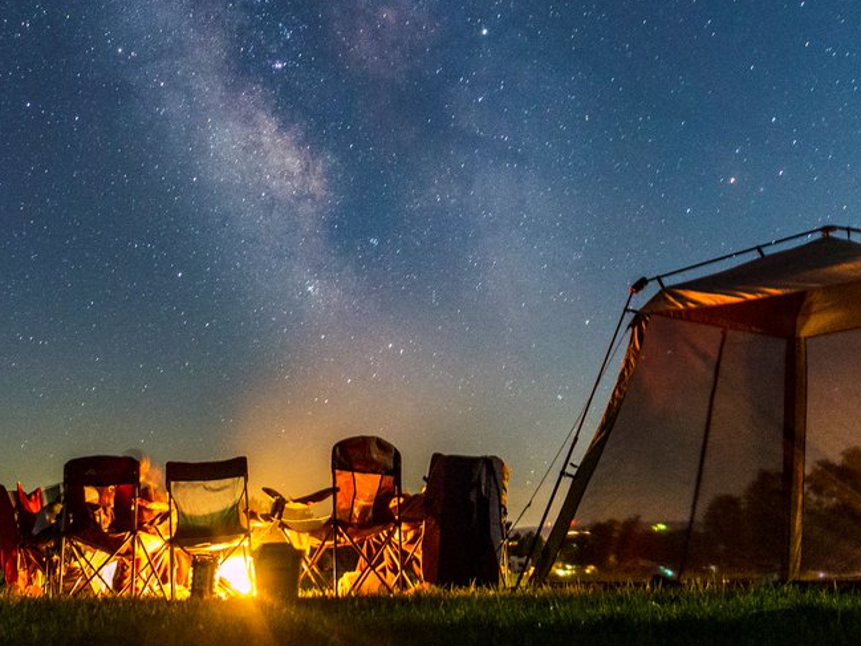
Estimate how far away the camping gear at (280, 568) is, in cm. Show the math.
Opposite edges: (277, 541), (277, 601)
Actual span ≈ 30.8 cm
Apparent span = 601 − 541 = 60 px
Focal length ≈ 1050 px
Distance = focal length × actual span / apparent span = 1050 × 30.8 / 60 = 539.0 cm
